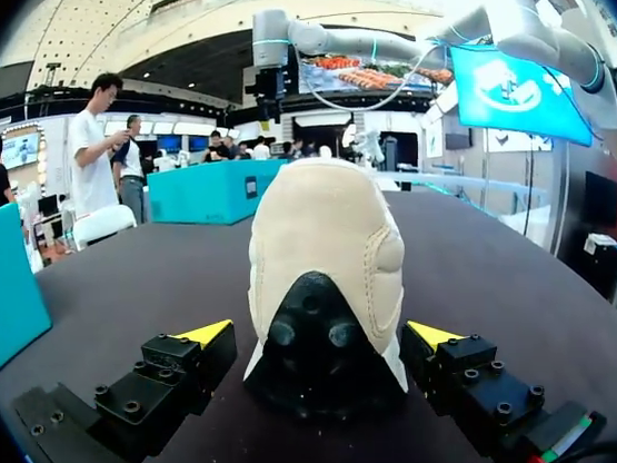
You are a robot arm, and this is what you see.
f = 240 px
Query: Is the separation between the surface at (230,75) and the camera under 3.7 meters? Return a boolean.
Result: false
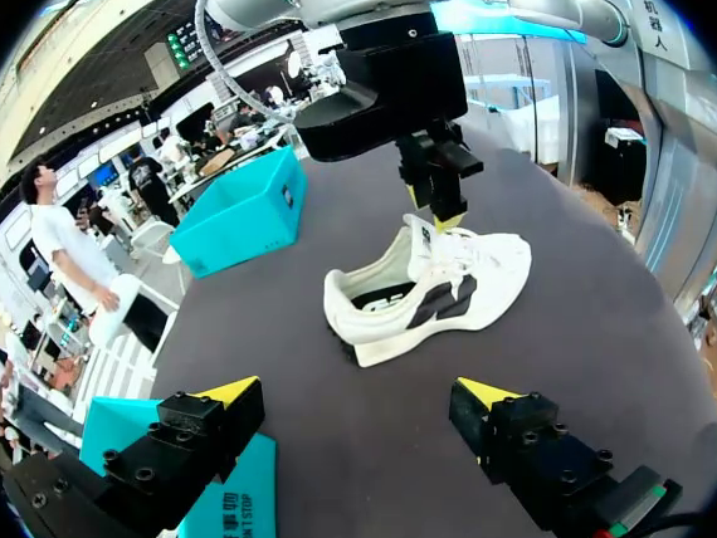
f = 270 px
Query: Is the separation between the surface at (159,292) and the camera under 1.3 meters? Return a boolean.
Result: false
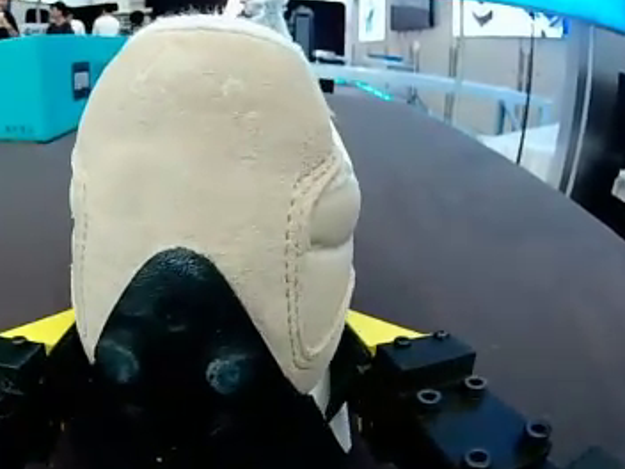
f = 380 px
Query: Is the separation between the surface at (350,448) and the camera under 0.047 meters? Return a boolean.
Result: false
